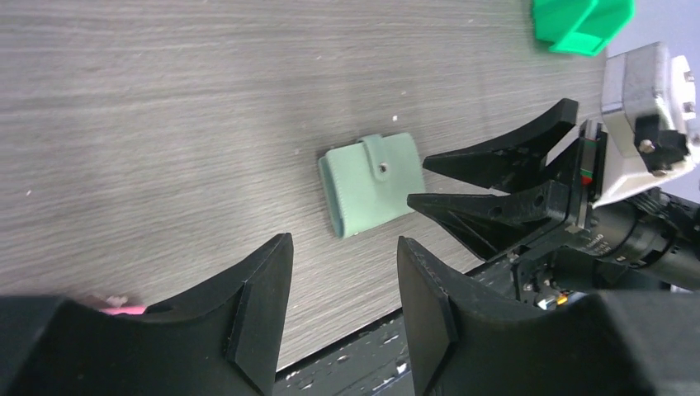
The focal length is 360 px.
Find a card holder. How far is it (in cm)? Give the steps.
Position in the image: (371, 171)
Endpoints: (358, 143), (387, 221)
Size in pixels = √((387 − 358)² + (221 − 143)²) = 83 px
True size ≈ 7.7 cm
Distance from the camera = focal length × true size / size in pixels = 360 × 7.7 / 83 = 33.4 cm
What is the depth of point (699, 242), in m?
0.215
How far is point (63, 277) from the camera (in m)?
0.215
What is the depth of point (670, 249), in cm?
21.8
